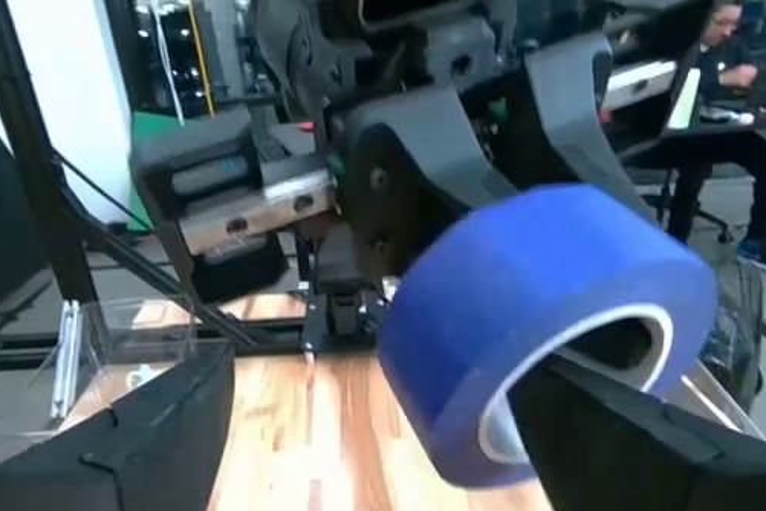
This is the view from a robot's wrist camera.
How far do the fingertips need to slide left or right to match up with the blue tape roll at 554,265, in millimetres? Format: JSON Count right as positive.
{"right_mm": 25}

